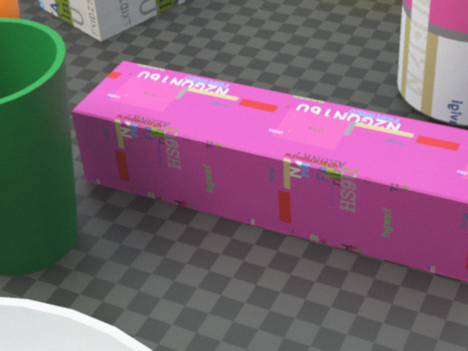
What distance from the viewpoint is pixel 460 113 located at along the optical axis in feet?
1.38

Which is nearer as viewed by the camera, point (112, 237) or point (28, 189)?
point (28, 189)

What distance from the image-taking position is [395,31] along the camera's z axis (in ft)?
1.66

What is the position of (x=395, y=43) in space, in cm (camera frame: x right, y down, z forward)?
(9.1, -7.4, 49.6)

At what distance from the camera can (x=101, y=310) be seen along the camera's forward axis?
1.147 ft

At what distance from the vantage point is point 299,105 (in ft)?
1.25

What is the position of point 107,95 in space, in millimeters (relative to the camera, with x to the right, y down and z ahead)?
(-56, -36, 397)

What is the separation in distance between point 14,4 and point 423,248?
0.27 meters

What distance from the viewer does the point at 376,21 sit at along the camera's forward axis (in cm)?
51.7

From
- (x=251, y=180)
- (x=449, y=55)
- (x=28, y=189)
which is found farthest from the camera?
(x=449, y=55)

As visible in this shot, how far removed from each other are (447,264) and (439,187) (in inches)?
1.36

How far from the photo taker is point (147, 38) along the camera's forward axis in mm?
517

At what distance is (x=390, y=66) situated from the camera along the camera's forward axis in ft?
1.57

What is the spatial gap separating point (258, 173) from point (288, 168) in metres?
0.01

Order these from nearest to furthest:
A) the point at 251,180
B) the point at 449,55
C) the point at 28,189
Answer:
the point at 28,189 → the point at 251,180 → the point at 449,55

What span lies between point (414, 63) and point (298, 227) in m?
0.11

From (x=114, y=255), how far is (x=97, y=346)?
103mm

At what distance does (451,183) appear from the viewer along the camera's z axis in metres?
0.33

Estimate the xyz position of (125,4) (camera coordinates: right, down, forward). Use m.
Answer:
(-0.063, -0.099, 0.517)

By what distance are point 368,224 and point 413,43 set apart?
110mm

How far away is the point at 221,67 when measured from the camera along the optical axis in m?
0.49
